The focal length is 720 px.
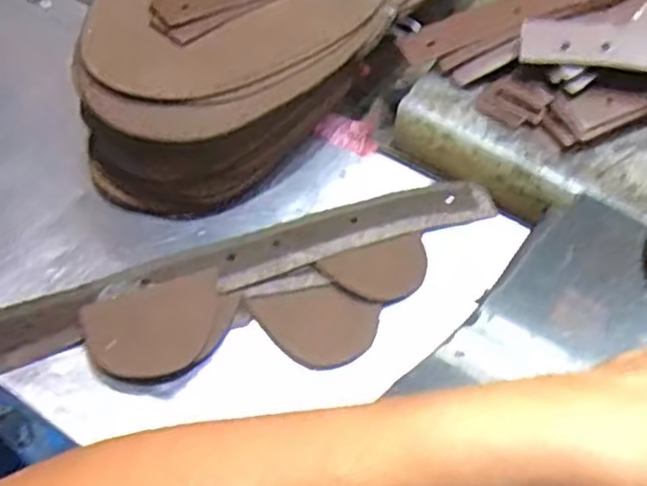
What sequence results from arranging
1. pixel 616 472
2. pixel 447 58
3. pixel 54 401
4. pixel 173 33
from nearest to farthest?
pixel 616 472 < pixel 54 401 < pixel 173 33 < pixel 447 58

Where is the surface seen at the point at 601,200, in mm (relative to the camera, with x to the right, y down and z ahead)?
(160, -24, 404)

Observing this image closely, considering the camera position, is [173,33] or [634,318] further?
[173,33]

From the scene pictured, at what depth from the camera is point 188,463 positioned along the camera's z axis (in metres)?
0.250

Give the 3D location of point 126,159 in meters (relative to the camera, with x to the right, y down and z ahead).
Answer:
(-0.116, -0.050, 0.429)

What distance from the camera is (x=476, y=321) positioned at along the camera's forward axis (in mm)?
363

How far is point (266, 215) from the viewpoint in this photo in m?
0.439

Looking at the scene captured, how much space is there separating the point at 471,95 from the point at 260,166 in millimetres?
142

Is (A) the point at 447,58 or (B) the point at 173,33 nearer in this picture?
(B) the point at 173,33

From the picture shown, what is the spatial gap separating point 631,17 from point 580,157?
0.098 m

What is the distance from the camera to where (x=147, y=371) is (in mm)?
375

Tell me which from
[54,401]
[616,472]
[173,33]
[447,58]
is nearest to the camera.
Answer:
[616,472]

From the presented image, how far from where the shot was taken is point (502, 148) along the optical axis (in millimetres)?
431

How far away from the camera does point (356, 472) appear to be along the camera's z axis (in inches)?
9.58

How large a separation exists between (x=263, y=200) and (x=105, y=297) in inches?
4.21

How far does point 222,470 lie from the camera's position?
24.8cm

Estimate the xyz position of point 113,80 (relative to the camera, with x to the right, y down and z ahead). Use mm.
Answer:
(-114, -89, 394)

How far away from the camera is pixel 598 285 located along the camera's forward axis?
371mm

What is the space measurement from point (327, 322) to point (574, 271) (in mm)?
135

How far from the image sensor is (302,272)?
0.410 meters

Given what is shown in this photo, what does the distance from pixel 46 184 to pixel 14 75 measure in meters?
0.118

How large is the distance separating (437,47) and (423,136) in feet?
0.204

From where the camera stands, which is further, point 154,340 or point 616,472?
point 154,340
